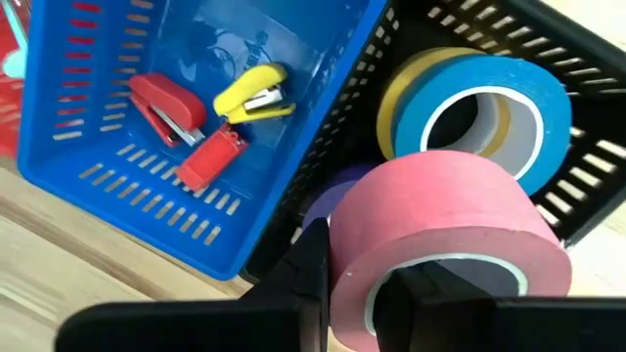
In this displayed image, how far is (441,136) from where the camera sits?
0.163m

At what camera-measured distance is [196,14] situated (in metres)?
0.160

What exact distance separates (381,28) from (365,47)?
16 millimetres

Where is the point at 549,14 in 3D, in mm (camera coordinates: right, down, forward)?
(69, -49, 95)

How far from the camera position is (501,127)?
131 millimetres

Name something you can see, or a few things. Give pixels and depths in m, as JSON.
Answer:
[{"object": "blue bin", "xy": [99, 89], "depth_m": 0.156}, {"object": "black bin", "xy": [509, 40], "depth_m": 0.117}, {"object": "pink roll", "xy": [440, 248], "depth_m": 0.069}]

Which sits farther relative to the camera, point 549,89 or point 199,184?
point 199,184

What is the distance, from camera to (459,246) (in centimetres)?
6.8

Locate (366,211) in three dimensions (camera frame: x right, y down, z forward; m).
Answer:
(0.012, 0.009, 0.080)

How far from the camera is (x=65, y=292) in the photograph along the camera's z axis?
265mm

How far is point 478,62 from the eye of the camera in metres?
0.104

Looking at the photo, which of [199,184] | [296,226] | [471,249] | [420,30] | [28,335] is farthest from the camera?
[28,335]

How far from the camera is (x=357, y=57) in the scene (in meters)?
0.108

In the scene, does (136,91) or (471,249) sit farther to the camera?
(136,91)

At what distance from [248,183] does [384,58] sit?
0.345 ft

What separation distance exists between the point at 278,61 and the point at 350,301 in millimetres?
127

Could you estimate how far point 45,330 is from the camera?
0.289m

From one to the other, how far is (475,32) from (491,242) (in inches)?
3.87
